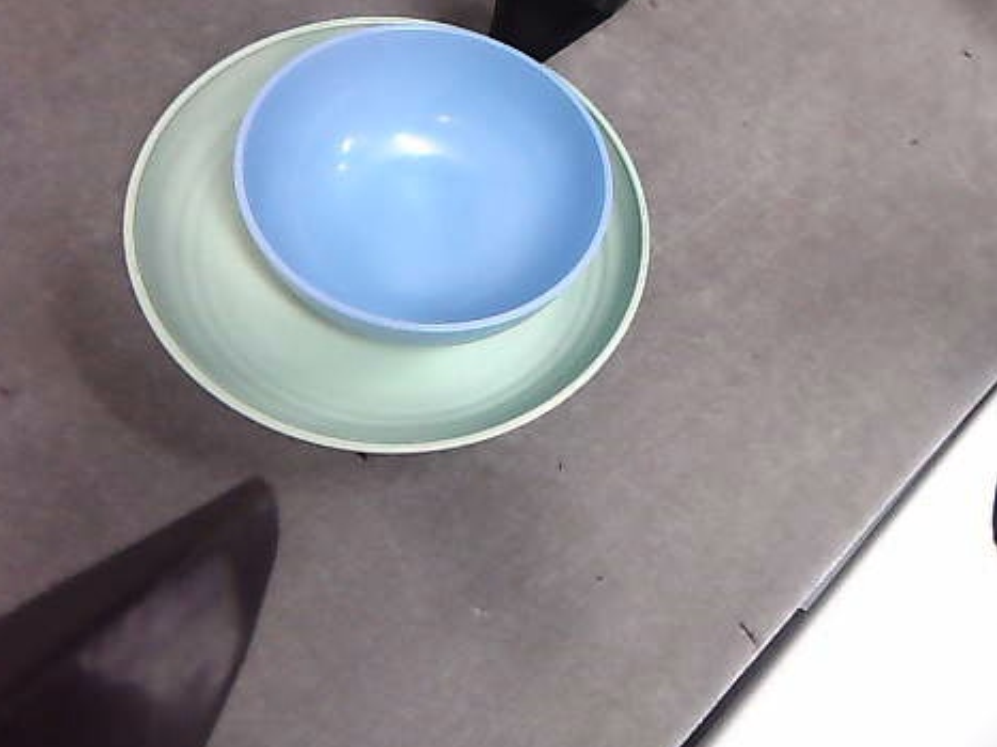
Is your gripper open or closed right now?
Your gripper is open, with its two dark fingers spread well apart.
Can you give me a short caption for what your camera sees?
Blue bowl resting in a green plate
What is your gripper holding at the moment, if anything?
Nothing, it isn't holding anything
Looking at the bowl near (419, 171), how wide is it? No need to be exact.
13cm.
